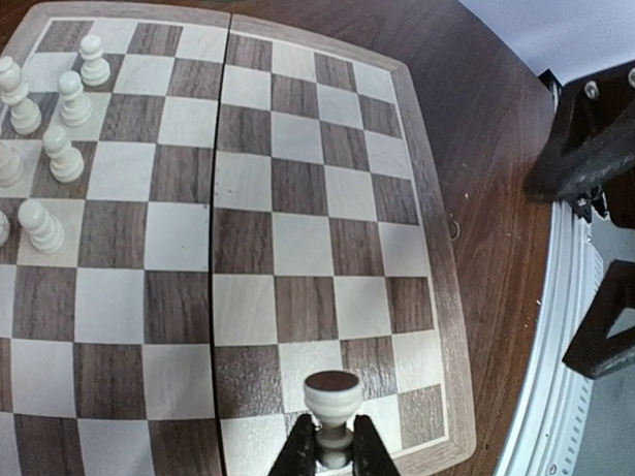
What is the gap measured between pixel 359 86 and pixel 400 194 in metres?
0.082

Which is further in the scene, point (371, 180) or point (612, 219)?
point (371, 180)

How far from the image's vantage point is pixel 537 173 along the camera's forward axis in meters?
0.082

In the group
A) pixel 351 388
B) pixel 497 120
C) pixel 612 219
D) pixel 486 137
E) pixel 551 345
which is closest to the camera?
pixel 351 388

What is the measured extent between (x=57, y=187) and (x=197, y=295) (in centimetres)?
8.3

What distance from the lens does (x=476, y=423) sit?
199 millimetres

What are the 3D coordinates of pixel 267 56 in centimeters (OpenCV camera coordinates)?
(-3.2, -11.4, 19.7)

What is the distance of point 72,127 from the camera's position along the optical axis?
0.446ft

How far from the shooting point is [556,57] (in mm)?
456

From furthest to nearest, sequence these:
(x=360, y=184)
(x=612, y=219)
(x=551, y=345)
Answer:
(x=551, y=345)
(x=360, y=184)
(x=612, y=219)

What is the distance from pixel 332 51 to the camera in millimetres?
222

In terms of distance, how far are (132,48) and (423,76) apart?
0.253 meters

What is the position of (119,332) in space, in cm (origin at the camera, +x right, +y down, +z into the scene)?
(-8.0, 3.7, 12.0)

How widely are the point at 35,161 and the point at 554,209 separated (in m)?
0.449

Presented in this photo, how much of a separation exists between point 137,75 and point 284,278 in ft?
0.441

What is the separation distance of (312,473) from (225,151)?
5.62 inches

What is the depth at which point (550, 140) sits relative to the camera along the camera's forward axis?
9.3cm

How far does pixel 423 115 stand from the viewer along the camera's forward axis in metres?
0.277

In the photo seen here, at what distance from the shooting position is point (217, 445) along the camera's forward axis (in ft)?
0.393

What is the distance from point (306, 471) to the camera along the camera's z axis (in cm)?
6.5

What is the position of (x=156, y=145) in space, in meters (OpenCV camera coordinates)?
(-0.077, -0.045, 0.151)

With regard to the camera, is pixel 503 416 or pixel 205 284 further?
pixel 503 416

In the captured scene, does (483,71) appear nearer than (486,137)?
No
